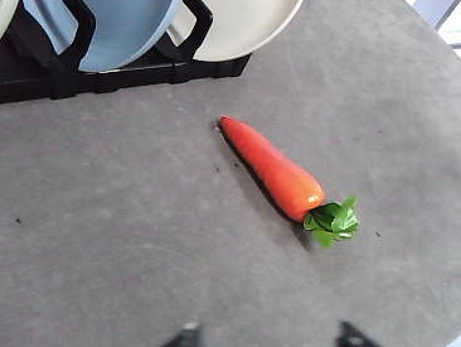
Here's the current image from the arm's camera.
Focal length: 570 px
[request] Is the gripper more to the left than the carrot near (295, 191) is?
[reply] Yes
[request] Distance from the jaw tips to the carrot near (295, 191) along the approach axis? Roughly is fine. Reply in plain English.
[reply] The gripper's remaining advance to be level with the carrot near (295, 191) is 0.40 m.
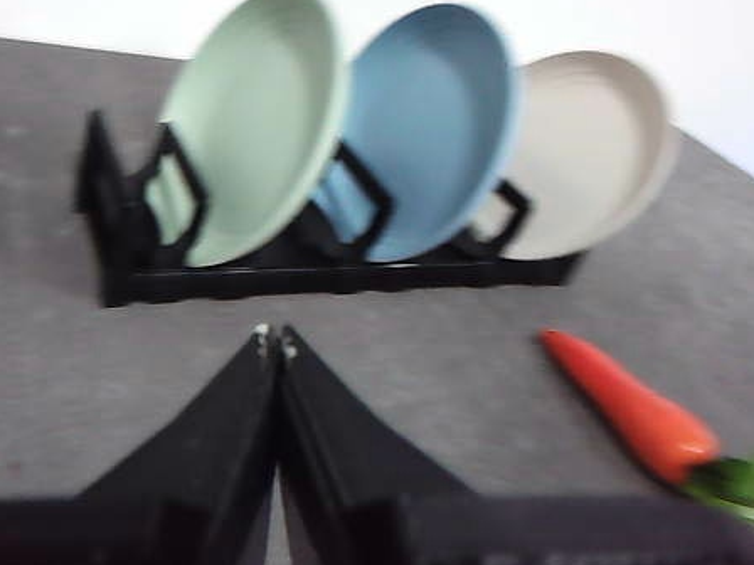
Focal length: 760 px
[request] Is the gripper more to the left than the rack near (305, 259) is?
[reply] Yes
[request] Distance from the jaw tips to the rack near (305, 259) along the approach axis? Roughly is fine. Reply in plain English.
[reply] The gripper's remaining advance to be level with the rack near (305, 259) is 0.41 m.
